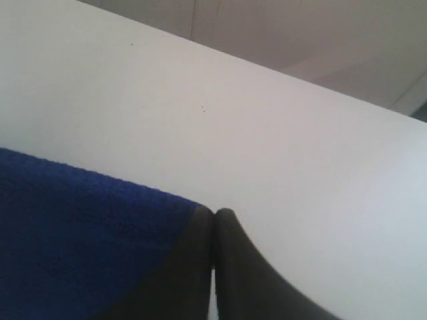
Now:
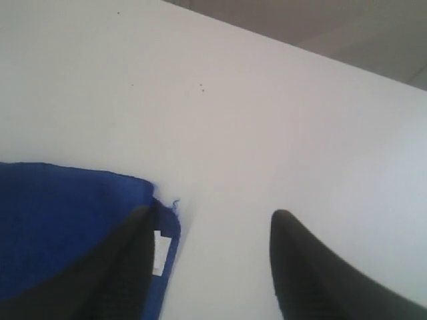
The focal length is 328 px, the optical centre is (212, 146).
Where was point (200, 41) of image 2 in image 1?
[202, 65]
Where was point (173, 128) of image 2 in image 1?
[178, 139]
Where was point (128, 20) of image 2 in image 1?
[139, 45]
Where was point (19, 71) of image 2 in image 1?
[46, 88]
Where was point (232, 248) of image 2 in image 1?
hidden
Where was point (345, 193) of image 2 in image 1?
[326, 198]
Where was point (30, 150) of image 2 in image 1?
[56, 156]
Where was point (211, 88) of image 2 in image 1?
[211, 105]
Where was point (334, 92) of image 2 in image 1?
[318, 110]
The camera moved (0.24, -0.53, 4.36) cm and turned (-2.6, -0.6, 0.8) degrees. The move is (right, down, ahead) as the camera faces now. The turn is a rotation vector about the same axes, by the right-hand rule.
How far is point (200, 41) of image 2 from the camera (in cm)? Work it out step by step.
Same point in image 1: (202, 65)
Lens distortion: small
With the camera's turn undone = (202, 65) rotated by (2.6, 0.6, -0.8) degrees = (204, 49)
Parallax in y = 49 - 41 = 8 px, too small to triangulate
Estimated depth ≈ 33.1 cm
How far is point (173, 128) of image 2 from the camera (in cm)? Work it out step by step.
Same point in image 1: (178, 139)
Lens distortion: small
With the camera's turn undone = (178, 139) rotated by (2.6, 0.6, -0.8) degrees = (181, 125)
Parallax in x = 181 - 173 = 8 px, too small to triangulate
Estimated depth ≈ 27.9 cm
